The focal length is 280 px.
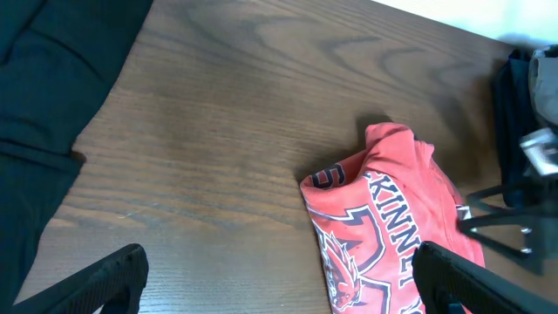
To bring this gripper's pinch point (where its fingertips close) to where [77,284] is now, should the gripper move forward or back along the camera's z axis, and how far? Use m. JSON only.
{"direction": "back", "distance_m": 0.030}

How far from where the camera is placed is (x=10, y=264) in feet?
0.788

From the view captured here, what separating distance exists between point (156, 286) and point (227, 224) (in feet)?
0.296

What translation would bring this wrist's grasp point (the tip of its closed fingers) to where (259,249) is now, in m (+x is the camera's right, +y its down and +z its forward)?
(-0.024, 0.069, 0.223)

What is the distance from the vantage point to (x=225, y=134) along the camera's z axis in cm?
32.9

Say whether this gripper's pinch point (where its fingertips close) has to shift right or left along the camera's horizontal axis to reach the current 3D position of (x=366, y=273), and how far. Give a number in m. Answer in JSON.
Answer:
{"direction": "right", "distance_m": 0.089}

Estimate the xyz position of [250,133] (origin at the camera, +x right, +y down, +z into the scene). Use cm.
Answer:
(-3.7, -2.9, 34.0)

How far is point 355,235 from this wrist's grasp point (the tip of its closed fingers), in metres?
0.209

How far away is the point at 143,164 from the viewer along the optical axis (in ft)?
0.967

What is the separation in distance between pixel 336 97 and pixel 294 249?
0.686 ft

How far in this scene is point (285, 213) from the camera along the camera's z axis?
0.336 m

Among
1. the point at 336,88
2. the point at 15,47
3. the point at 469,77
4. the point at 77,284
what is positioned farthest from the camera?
the point at 469,77

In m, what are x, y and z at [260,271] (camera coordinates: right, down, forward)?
(-0.023, 0.127, 0.314)

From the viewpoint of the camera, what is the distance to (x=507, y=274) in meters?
0.435

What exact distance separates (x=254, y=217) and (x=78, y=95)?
0.220 meters

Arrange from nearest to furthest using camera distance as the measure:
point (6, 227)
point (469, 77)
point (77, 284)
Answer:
point (77, 284) < point (6, 227) < point (469, 77)

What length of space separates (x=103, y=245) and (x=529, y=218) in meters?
0.408

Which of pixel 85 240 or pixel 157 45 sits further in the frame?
pixel 157 45

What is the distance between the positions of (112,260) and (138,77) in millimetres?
281

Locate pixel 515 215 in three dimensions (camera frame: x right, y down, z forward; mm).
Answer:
(231, 57, 276)

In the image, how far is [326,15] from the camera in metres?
0.410

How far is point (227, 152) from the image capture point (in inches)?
12.87

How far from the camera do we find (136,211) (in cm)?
28.4

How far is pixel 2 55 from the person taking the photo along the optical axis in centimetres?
26.0

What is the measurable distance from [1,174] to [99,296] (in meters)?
0.260

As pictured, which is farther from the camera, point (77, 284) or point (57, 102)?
point (57, 102)

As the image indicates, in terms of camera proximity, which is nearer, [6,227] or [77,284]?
[77,284]
